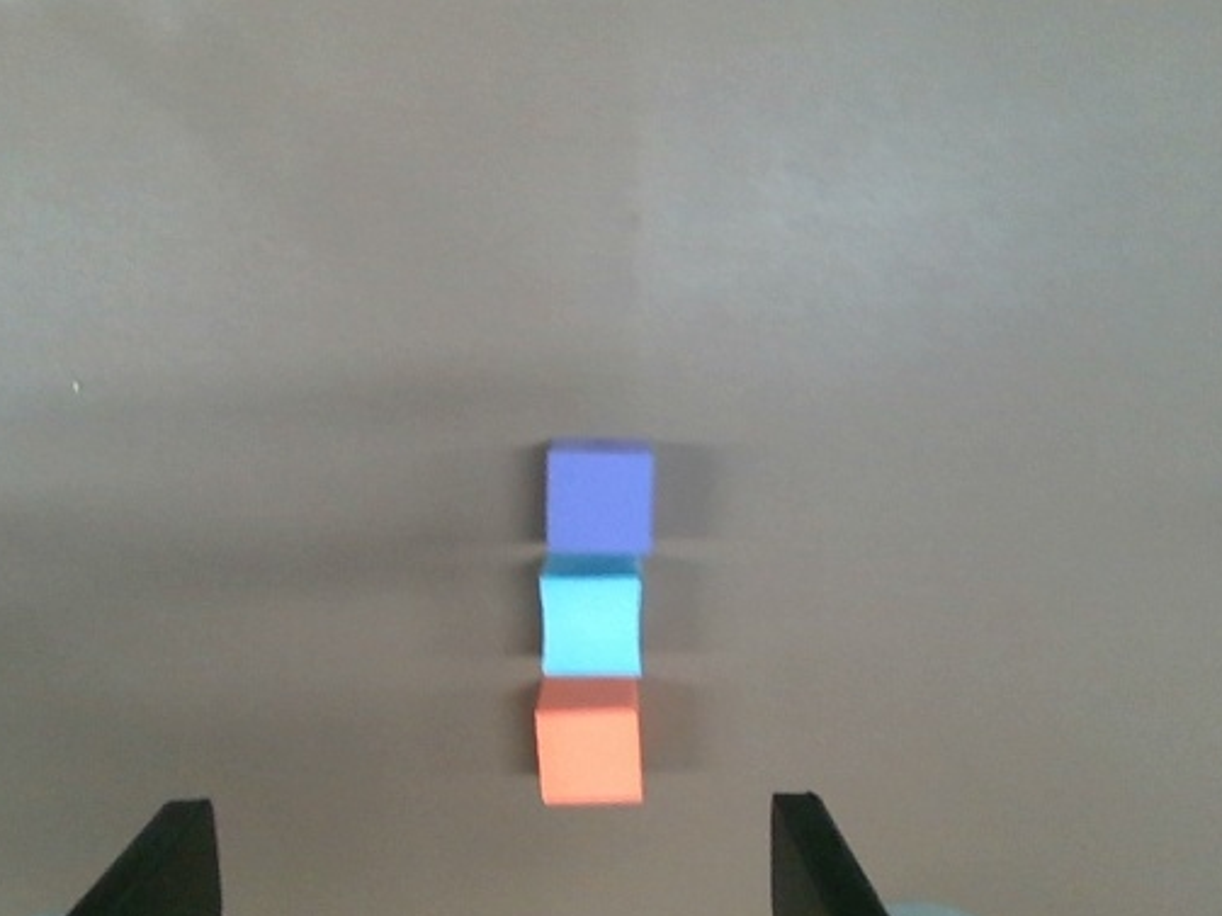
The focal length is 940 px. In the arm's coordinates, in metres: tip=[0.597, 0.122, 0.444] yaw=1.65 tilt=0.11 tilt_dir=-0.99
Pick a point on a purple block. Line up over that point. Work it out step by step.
Purple block: at (596, 477)
Going straight down, the gripper lands at: (598, 456)
Error right in the image ≈ -0.002 m
Error up in the image ≈ -0.012 m
Image right, in the arm's axes = (cos(yaw), sin(yaw)) = (cos(1.65), sin(1.65)) = (-0.079, 0.997)
Image up, in the arm's axes = (-sin(yaw), cos(yaw)) = (-0.997, -0.079)
Move = error right * image right + error up * image up = -0.002 * (-0.079, 0.997) + (-0.012) * (-0.997, -0.079) = (0.012, -0.001) m
Goal = tip + move = (0.597, 0.122) + (0.012, -0.001) = (0.609, 0.121) m
Distance to move = sqrt(0.012^2 + (-0.001)^2) = 0.012 m
Lined up to begin with (within 0.02 m)? 0.012 < 0.02, so yes
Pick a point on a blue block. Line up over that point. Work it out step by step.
Blue block: at (591, 596)
Going straight down, the gripper lands at: (598, 456)
Error right in the image ≈ -0.006 m
Error up in the image ≈ -0.087 m
Image right, in the arm's axes = (cos(yaw), sin(yaw)) = (cos(1.65), sin(1.65)) = (-0.079, 0.997)
Image up, in the arm's axes = (-sin(yaw), cos(yaw)) = (-0.997, -0.079)
Move = error right * image right + error up * image up = -0.006 * (-0.079, 0.997) + (-0.087) * (-0.997, -0.079) = (0.087, 0.001) m
Goal = tip + move = (0.597, 0.122) + (0.087, 0.001) = (0.684, 0.123) m
Distance to move = sqrt(0.087^2 + 0.001^2) = 0.087 m
Lined up to begin with (within 0.02 m)? 0.087 >= 0.02, so no
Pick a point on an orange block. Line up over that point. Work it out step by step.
Orange block: at (586, 717)
Going straight down, the gripper lands at: (598, 456)
Error right in the image ≈ -0.009 m
Error up in the image ≈ -0.164 m
Image right, in the arm's axes = (cos(yaw), sin(yaw)) = (cos(1.65), sin(1.65)) = (-0.079, 0.997)
Image up, in the arm's axes = (-sin(yaw), cos(yaw)) = (-0.997, -0.079)
Move = error right * image right + error up * image up = -0.009 * (-0.079, 0.997) + (-0.164) * (-0.997, -0.079) = (0.164, 0.004) m
Goal = tip + move = (0.597, 0.122) + (0.164, 0.004) = (0.761, 0.126) m
Distance to move = sqrt(0.164^2 + 0.004^2) = 0.164 m
Lined up to begin with (within 0.02 m)? 0.164 >= 0.02, so no
